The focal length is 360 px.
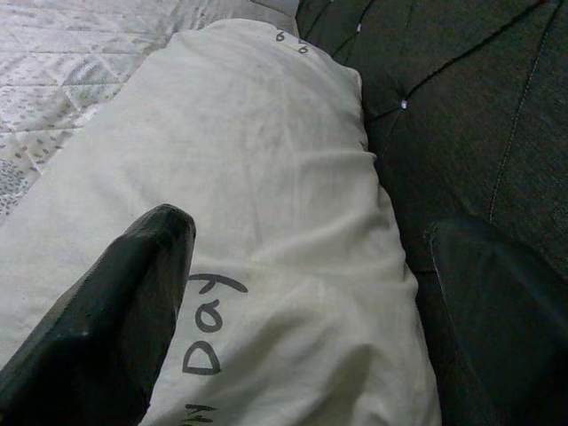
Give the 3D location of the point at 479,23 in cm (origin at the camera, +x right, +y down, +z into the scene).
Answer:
(20.1, -19.2, 37.3)

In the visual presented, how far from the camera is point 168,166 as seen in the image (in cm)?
27.3

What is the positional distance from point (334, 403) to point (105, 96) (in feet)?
1.916

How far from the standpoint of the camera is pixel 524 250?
0.074 m

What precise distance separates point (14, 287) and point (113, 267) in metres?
0.219

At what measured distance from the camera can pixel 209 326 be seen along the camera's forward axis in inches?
8.21

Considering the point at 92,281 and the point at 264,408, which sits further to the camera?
the point at 264,408

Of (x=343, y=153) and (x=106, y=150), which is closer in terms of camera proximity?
(x=106, y=150)

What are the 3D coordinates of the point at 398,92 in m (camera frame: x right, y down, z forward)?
(0.158, -0.162, 0.501)

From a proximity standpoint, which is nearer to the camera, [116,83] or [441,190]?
[441,190]

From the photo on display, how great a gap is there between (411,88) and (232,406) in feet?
1.398

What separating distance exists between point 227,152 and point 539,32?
0.276m

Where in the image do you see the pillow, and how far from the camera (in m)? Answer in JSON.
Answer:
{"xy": [267, 196], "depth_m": 0.270}

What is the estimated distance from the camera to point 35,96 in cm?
52.8

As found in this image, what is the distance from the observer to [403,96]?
488 mm

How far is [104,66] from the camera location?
0.653m

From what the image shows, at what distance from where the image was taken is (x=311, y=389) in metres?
0.211

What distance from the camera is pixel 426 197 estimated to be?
1.295ft
